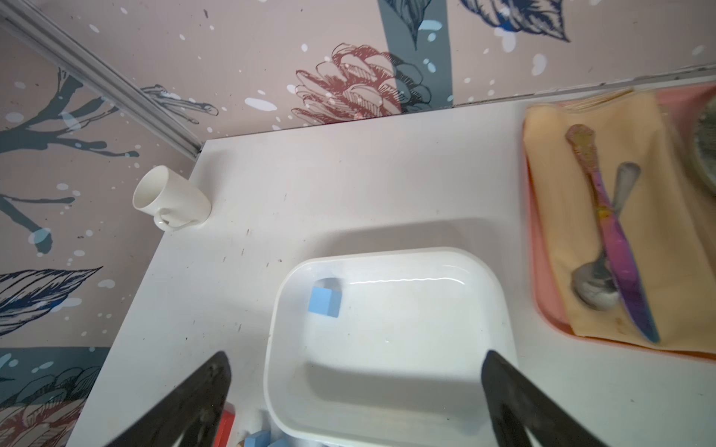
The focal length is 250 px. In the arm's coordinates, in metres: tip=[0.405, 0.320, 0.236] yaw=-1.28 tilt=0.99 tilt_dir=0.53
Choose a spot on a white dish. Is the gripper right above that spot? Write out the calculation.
White dish: pixel (371, 376)
Where the gripper would land: (424, 364)
Offset right in the image ≈ -0.061 m
Offset up in the image ≈ -0.012 m
Image right, in the arm's axes = (cos(yaw), sin(yaw)) = (cos(-1.28), sin(-1.28)) = (0.287, -0.958)
Image up, in the arm's axes = (-sin(yaw), cos(yaw)) = (0.958, 0.287)
Move = offset right * image right + offset up * image up = -0.061 * (0.287, -0.958) + (-0.012) * (0.958, 0.287) = (-0.029, 0.055) m
Goal = tip + move = (0.405, 0.320) + (-0.029, 0.055) = (0.376, 0.375) m
Distance to move = sqrt((-0.029)^2 + 0.055^2) = 0.062 m
Lined up (within 0.02 m)? 0.062 >= 0.02, so no
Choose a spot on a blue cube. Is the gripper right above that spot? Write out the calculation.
Blue cube: pixel (324, 304)
Where the gripper would land: (424, 364)
Offset right in the image ≈ -0.110 m
Offset up in the image ≈ 0.060 m
Image right, in the arm's axes = (cos(yaw), sin(yaw)) = (cos(-1.28), sin(-1.28)) = (0.287, -0.958)
Image up, in the arm's axes = (-sin(yaw), cos(yaw)) = (0.958, 0.287)
Move = offset right * image right + offset up * image up = -0.110 * (0.287, -0.958) + 0.060 * (0.958, 0.287) = (0.026, 0.123) m
Goal = tip + move = (0.405, 0.320) + (0.026, 0.123) = (0.431, 0.443) m
Distance to move = sqrt(0.026^2 + 0.123^2) = 0.126 m
Lined up (within 0.02 m)? 0.126 >= 0.02, so no
